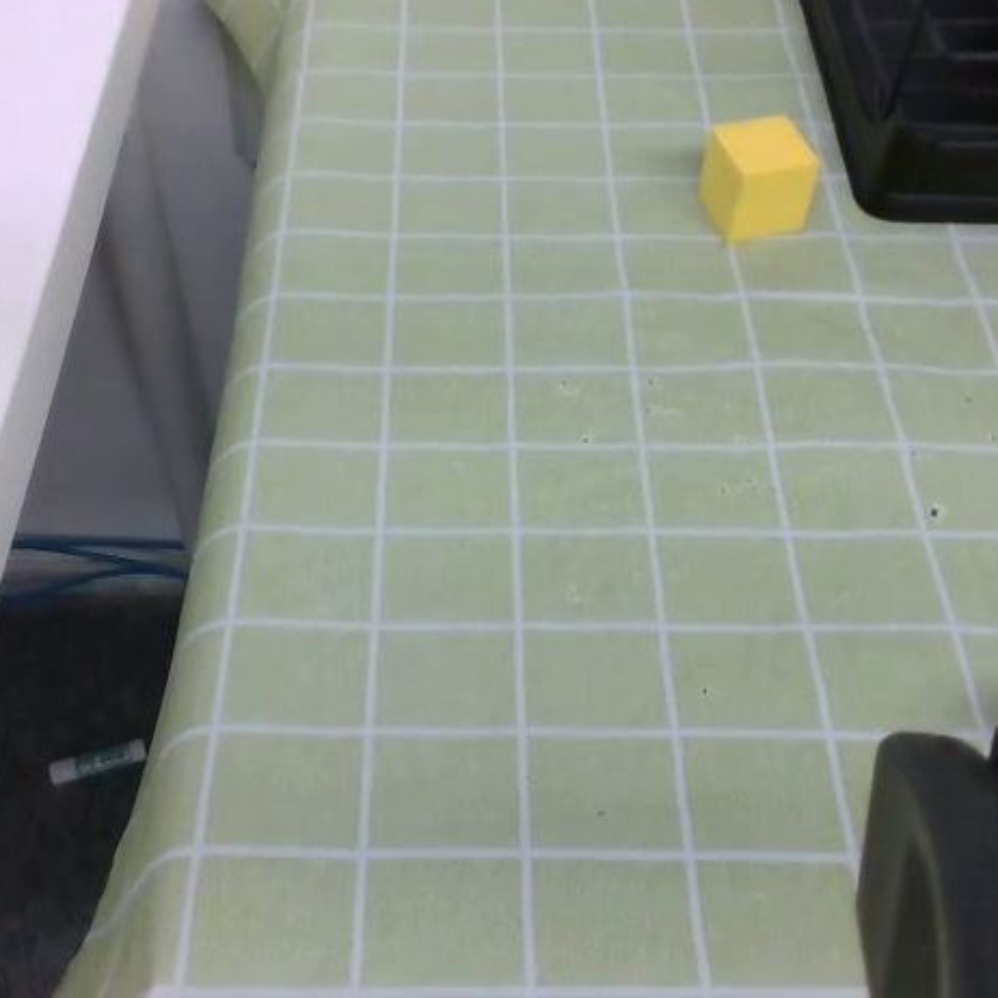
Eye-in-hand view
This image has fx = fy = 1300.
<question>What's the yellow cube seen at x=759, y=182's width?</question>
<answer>approx. 2.1 in</answer>
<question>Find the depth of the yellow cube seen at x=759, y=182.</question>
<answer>approx. 22.1 in</answer>
